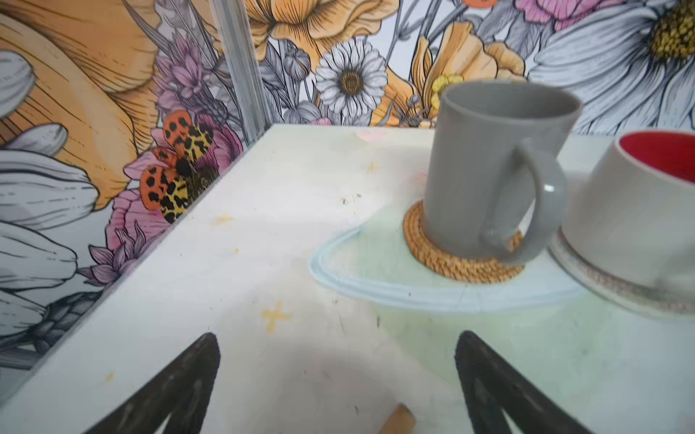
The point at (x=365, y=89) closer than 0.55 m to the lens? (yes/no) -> yes
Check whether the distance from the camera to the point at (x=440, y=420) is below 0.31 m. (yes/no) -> yes
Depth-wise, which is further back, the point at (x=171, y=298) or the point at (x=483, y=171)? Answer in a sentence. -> Measured from the camera, the farther of the point at (x=171, y=298) and the point at (x=483, y=171) is the point at (x=171, y=298).
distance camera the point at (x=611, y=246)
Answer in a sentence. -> The depth at the point at (x=611, y=246) is 0.178 m.
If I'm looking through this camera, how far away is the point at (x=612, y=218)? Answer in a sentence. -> The distance from the camera to the point at (x=612, y=218) is 0.173 m.
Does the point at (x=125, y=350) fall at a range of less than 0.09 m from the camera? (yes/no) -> no
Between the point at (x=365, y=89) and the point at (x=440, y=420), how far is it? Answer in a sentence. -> From the point at (x=440, y=420) to the point at (x=365, y=89) it is 0.434 m.
